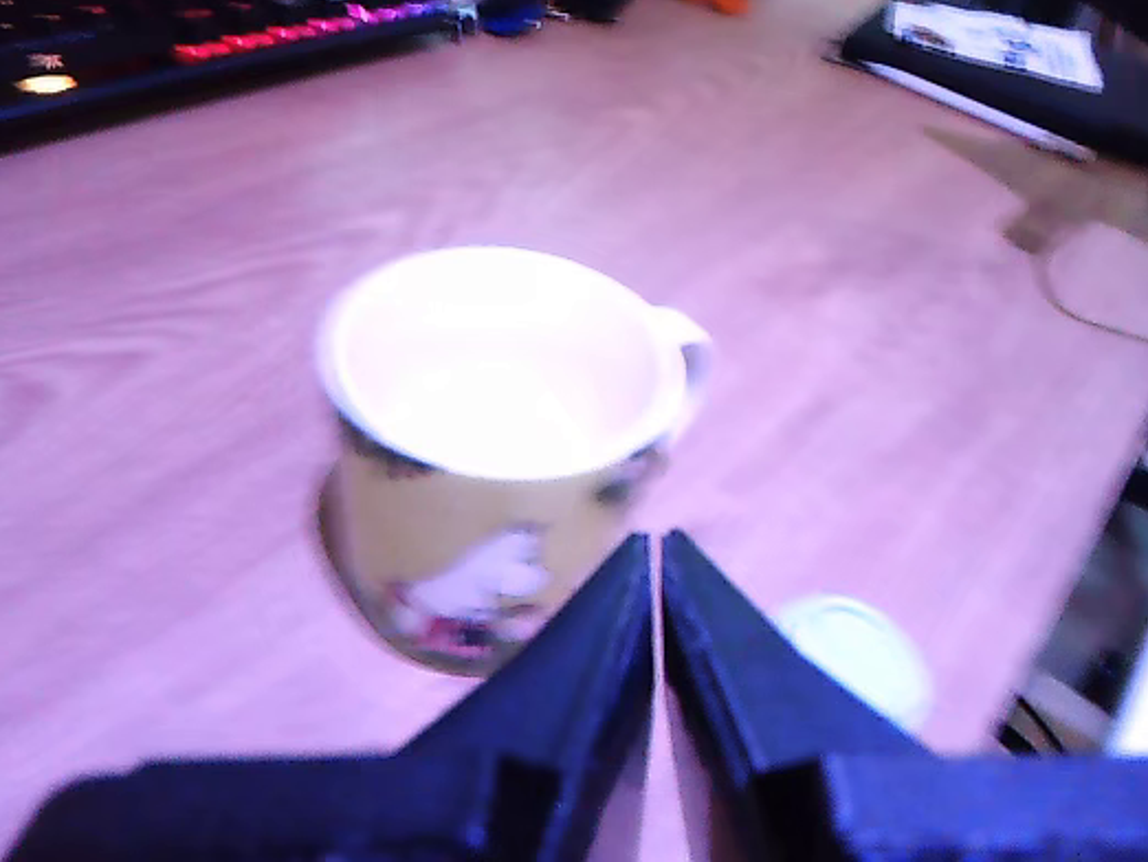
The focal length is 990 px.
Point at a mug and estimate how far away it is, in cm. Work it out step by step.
Pixel: (506, 390)
Edge pixels: (363, 610), (570, 262)
Size in the image = √((570 - 363)² + (610 - 262)²) = 405 px
Real size ≈ 10.3 cm
Distance = focal length · real size / size in the image = 990 · 10.3 / 405 = 25.2 cm
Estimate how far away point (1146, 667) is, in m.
0.293
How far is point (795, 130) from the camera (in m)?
0.545
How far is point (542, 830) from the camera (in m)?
0.061
